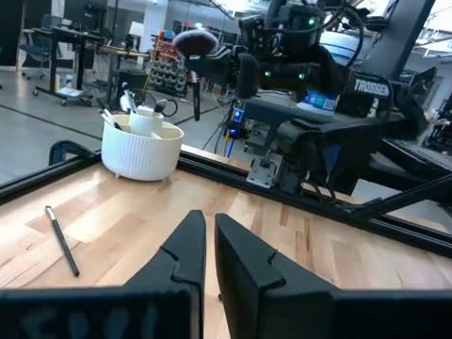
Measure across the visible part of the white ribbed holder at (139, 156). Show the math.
Physical span ~ 14.2 cm
Edges: (101, 141), (178, 156)
Span in pixels = sqrt((178 - 101)**2 + (156 - 141)**2) = 78 px
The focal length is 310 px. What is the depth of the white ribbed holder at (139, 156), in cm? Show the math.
Depth = focal length * physical span / span in pixels = 310 * 14.2 / 78 = 56.4 cm
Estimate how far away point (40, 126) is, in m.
3.193
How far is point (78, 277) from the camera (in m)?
0.318
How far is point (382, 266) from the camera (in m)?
0.463
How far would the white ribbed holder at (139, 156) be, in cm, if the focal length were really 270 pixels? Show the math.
Depth = focal length * physical span / span in pixels = 270 * 14.2 / 78 = 49.2 cm
